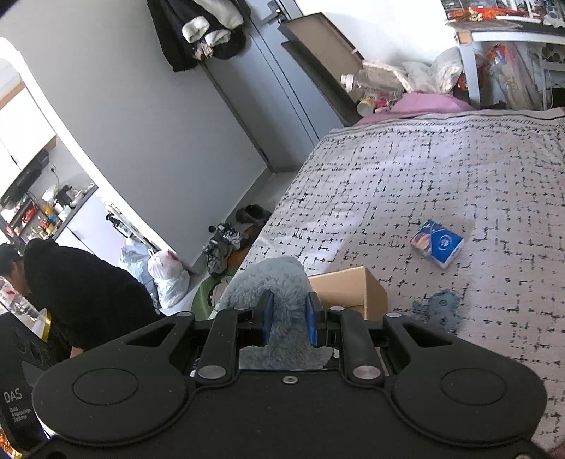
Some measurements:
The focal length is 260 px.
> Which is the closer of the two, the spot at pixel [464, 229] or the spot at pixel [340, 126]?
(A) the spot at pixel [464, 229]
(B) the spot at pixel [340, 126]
A
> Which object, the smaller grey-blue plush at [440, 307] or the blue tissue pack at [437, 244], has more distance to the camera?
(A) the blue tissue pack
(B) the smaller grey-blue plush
A
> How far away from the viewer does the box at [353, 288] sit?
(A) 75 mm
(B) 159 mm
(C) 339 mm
C
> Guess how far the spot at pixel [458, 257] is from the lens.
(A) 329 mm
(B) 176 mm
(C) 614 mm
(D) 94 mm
A
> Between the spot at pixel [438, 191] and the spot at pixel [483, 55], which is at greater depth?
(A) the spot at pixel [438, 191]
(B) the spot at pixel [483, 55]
B
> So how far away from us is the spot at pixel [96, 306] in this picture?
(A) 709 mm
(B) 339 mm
A
